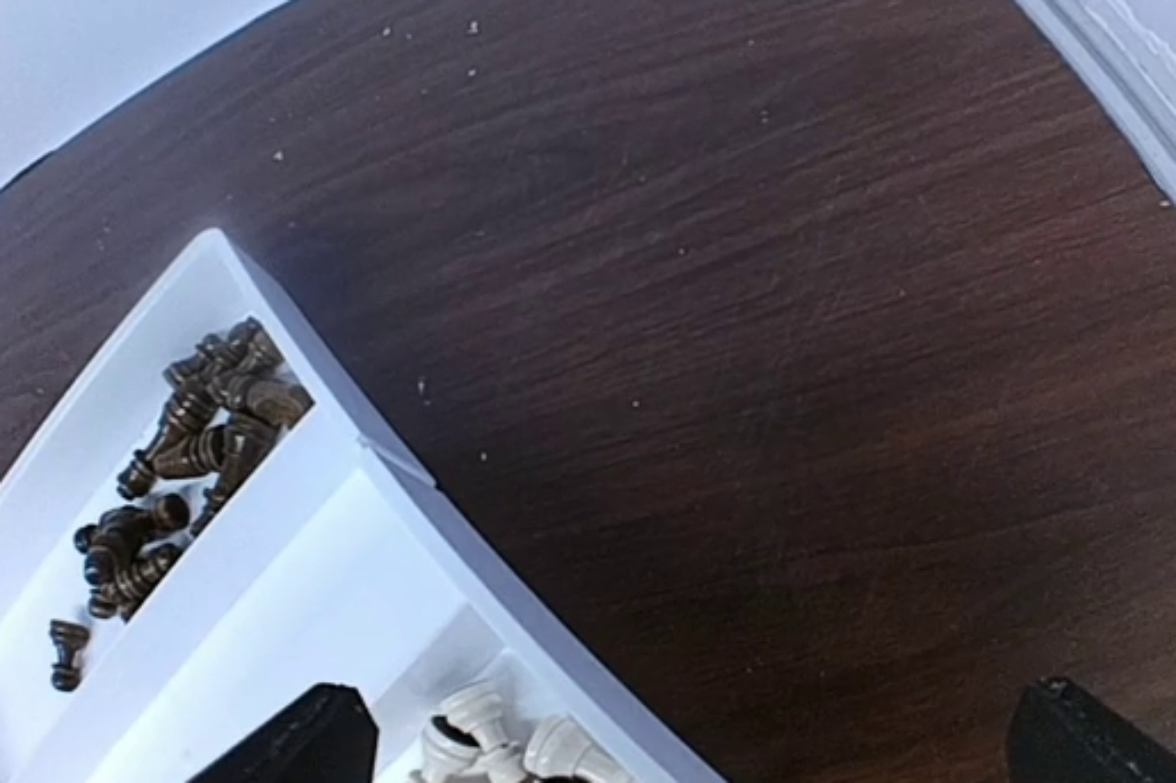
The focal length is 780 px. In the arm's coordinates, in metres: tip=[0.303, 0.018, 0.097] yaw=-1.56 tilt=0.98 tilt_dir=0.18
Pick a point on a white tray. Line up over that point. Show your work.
White tray: pixel (341, 571)
Going straight down, the gripper lands at: (787, 745)
Gap right in the picture ≈ -0.129 m
Gap up in the picture ≈ 0.047 m
Picture right, in the arm's axes = (cos(yaw), sin(yaw)) = (cos(-1.56), sin(-1.56)) = (0.011, -1.000)
Picture up, in the arm's axes = (-sin(yaw), cos(yaw)) = (1.000, 0.011)
Move = gap right × picture right + gap up × picture up = -0.129 × (0.011, -1.000) + 0.047 × (1.000, 0.011) = (0.046, 0.130) m
New position = tip + move = (0.303, 0.018) + (0.046, 0.130) = (0.349, 0.148) m
Length of the move = √(0.046² + 0.130²) = 0.138 m
Lined up before the move (within 0.02 m)? 0.138 ≥ 0.02, so no
